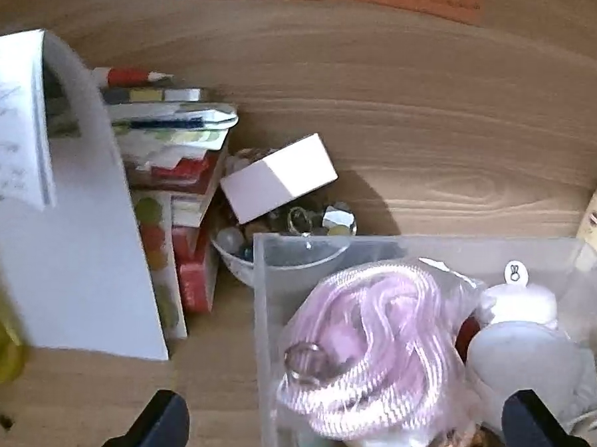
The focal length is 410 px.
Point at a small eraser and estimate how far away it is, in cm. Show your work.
Pixel: (299, 169)
Edges: (228, 202), (327, 155)
Size in pixels = √((327 − 228)² + (202 − 155)²) = 110 px
Real size ≈ 7.0 cm
Distance = focal length × real size / size in pixels = 410 × 7.0 / 110 = 26.1 cm
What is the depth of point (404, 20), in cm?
25.7
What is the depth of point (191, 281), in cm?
24.9
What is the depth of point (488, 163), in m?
0.344
